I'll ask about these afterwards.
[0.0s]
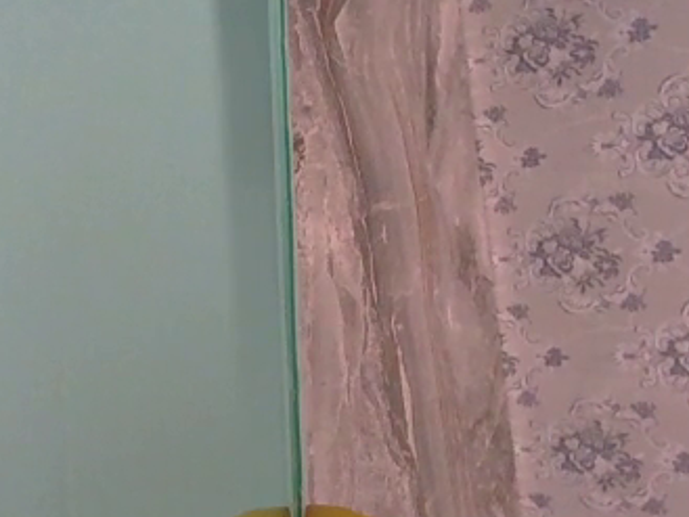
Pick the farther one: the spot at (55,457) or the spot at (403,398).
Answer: The spot at (403,398).
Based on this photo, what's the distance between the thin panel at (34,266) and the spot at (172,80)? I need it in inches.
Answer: 1.7 inches.
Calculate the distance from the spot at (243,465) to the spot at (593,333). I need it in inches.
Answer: 14.5 inches.
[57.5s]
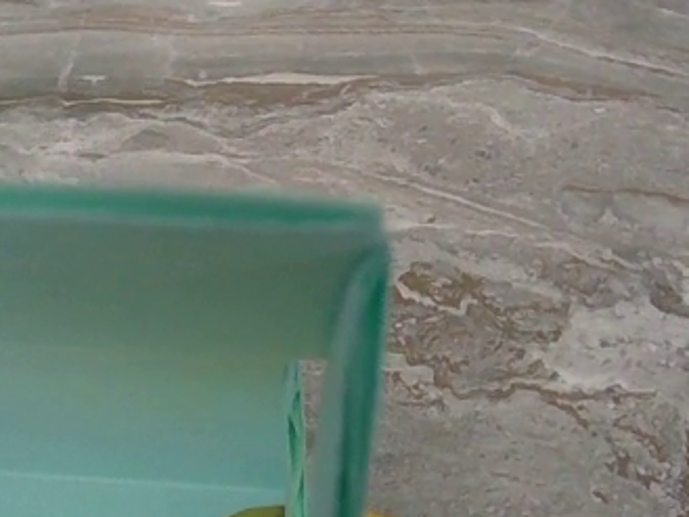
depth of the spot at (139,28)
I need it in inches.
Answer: 12.9 inches.
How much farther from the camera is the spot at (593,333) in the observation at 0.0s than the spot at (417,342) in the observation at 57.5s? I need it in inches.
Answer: 9.1 inches.
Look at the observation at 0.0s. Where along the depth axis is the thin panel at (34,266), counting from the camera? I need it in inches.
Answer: 5.8 inches.
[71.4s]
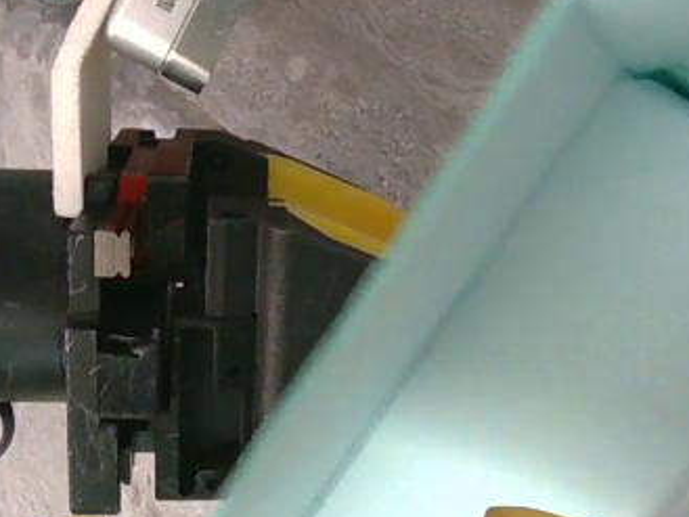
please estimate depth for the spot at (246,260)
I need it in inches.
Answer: 6.3 inches.
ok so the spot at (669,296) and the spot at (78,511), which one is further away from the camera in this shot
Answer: The spot at (78,511).
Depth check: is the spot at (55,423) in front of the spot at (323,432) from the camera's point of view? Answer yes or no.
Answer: No.
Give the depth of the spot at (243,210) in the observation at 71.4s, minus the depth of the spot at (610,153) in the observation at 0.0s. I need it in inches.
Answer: -11.2 inches.
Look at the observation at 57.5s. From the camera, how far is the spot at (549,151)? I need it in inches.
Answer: 11.5 inches.
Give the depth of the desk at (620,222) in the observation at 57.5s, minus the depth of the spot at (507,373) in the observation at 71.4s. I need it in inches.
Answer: 5.7 inches.
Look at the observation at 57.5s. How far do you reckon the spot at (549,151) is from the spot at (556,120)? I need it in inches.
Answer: 0.7 inches.
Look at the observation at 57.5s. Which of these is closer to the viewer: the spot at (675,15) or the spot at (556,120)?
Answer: The spot at (556,120).
